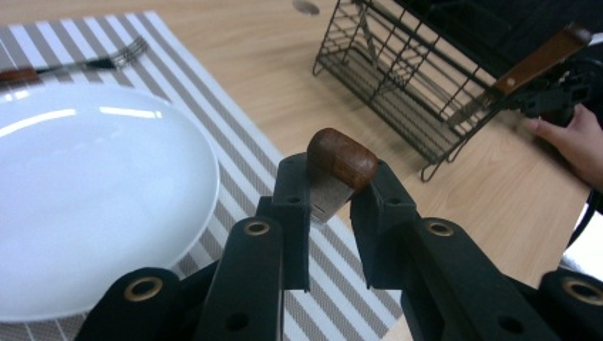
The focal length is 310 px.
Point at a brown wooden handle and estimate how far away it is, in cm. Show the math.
Pixel: (337, 154)
Opposite edges: (332, 175), (353, 139)
Apparent span = sqrt((353 - 332)^2 + (175 - 139)^2) = 42 px
Real span ≈ 1.2 cm
Distance from the camera = focal length * real span / apparent span = 310 * 1.2 / 42 = 8.9 cm
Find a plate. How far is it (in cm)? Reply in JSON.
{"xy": [110, 181], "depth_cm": 24.9}
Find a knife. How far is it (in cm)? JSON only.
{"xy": [571, 40], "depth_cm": 18.8}
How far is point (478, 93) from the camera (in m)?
0.54
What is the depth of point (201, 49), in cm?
38.5
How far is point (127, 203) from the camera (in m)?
0.24
